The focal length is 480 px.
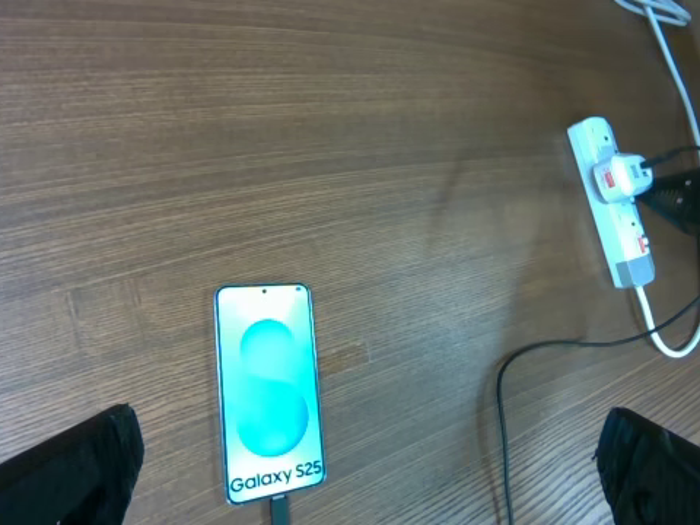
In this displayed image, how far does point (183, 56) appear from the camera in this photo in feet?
1.202

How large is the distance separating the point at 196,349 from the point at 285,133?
0.601ft

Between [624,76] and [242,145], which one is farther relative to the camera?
[624,76]

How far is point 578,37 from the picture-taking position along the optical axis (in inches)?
23.78

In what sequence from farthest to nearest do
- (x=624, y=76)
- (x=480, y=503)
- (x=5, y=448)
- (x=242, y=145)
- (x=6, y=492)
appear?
(x=624, y=76) → (x=480, y=503) → (x=242, y=145) → (x=5, y=448) → (x=6, y=492)

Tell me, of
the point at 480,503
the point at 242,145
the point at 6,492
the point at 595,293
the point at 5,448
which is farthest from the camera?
the point at 595,293

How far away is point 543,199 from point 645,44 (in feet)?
1.267

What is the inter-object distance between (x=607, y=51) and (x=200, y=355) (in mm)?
653

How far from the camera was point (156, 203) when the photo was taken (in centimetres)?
33.6

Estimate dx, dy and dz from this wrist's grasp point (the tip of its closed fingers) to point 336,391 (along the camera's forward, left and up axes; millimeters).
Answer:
(267, 15, -65)

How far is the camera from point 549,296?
1.581 ft

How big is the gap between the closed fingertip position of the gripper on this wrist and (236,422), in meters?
0.251

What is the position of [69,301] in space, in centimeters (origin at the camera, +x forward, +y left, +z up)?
(30.1, 17.3, -2.4)

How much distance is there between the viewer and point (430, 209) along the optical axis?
17.25 inches

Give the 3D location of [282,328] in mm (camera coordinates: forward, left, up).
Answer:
(346, 49, -48)

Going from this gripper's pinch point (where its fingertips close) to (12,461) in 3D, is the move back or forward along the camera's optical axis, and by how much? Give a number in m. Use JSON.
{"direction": "back", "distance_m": 0.025}

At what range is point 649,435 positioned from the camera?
0.252ft

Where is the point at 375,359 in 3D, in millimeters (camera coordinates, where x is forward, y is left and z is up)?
(382, -21, -78)

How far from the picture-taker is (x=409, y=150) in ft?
1.448

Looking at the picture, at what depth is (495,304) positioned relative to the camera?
448mm

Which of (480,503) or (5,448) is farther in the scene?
(480,503)

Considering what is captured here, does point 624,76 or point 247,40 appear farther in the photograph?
point 624,76

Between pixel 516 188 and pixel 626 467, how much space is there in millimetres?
446

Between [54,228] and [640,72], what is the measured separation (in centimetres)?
74.6

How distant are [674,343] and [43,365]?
647 millimetres

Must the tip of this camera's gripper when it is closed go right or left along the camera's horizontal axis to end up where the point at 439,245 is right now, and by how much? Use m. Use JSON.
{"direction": "right", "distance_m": 0.078}

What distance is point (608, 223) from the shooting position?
52.9 centimetres
